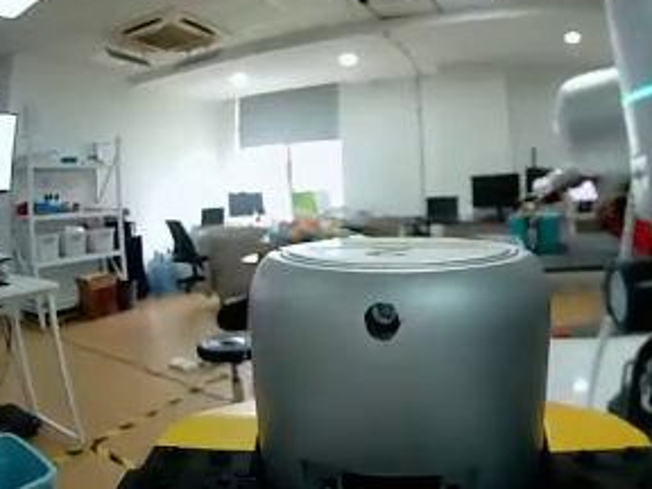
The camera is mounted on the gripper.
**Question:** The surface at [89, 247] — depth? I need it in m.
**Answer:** ~4.456 m

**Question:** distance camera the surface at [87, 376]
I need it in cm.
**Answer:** ~267.9 cm

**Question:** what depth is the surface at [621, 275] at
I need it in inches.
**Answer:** ~9.3 in

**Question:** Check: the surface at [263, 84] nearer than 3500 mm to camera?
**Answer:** no

